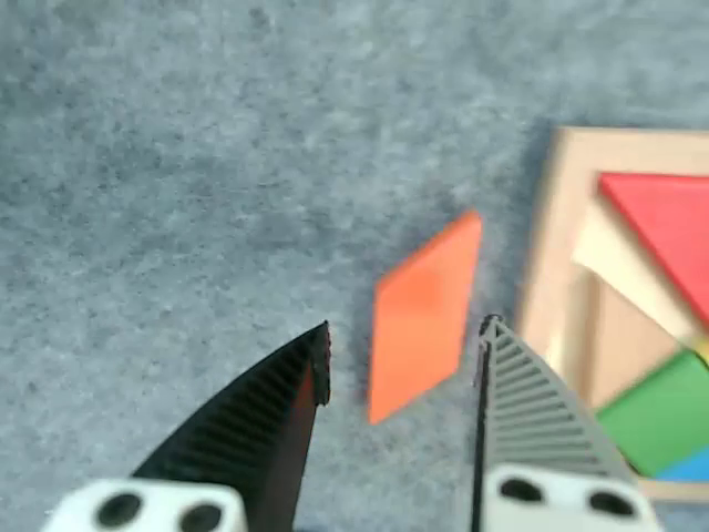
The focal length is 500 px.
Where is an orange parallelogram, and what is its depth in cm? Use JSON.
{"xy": [427, 314], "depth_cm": 14.2}
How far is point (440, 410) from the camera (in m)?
0.167
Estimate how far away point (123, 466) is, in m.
0.183
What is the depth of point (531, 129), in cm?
12.7
